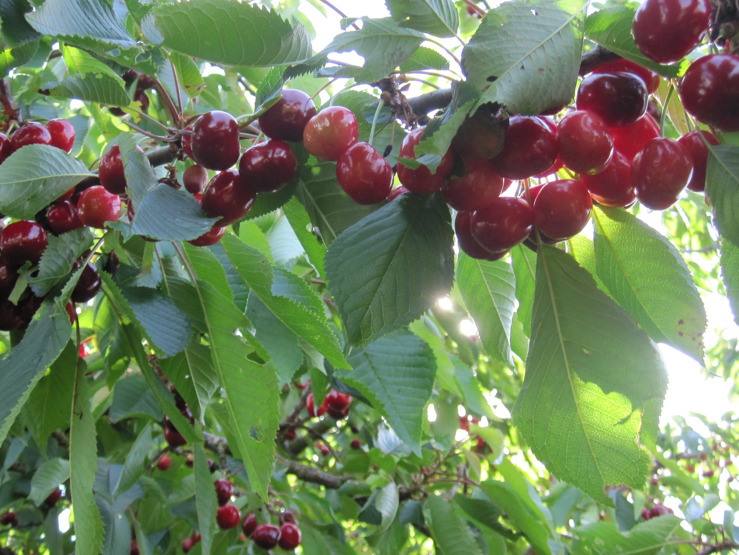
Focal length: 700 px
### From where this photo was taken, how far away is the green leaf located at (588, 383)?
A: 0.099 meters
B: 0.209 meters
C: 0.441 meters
B: 0.209 meters

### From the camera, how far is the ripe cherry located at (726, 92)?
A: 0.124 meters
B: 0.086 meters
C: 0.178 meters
C: 0.178 meters

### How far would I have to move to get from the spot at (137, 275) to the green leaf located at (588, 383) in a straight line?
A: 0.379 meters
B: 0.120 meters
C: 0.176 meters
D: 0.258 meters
C: 0.176 meters

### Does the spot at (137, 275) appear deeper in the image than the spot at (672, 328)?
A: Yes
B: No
A: Yes

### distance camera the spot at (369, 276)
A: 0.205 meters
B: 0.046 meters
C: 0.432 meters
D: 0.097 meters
A: 0.205 meters

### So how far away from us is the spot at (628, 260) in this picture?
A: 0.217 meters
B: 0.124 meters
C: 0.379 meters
A: 0.217 meters

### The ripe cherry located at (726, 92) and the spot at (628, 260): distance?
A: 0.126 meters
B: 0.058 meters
B: 0.058 meters

